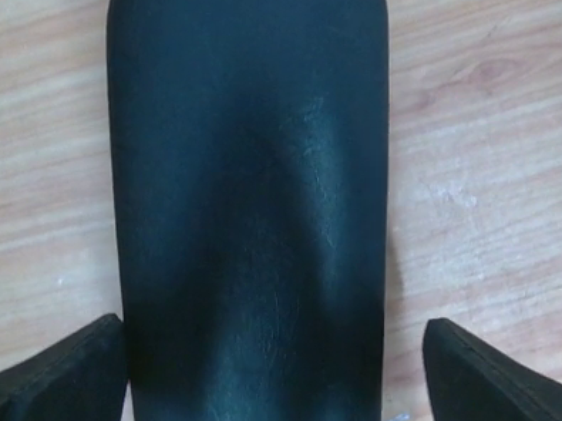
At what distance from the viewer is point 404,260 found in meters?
0.166

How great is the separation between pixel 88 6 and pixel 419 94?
0.280ft

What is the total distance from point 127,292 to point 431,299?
82mm

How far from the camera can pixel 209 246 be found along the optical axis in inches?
5.37

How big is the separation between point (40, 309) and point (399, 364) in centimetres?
10.3

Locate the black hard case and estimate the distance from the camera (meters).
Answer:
(248, 155), 0.134 meters

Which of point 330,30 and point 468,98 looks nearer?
point 330,30

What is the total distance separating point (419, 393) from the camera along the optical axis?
0.572 feet

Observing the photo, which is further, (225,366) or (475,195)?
(475,195)

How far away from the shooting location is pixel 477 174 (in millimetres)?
161

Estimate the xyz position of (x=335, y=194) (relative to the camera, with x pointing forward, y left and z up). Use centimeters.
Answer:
(13.6, -1.2, 0.3)

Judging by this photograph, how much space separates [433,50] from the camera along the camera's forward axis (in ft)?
0.509

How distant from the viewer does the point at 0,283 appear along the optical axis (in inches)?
6.70

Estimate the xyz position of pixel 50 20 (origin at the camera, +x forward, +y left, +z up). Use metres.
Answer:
(0.156, 0.058, 0.047)

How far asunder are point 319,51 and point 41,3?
73 millimetres

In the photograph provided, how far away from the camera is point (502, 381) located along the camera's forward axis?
9.8cm

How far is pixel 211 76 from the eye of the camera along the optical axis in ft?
0.434

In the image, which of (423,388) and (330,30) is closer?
(330,30)
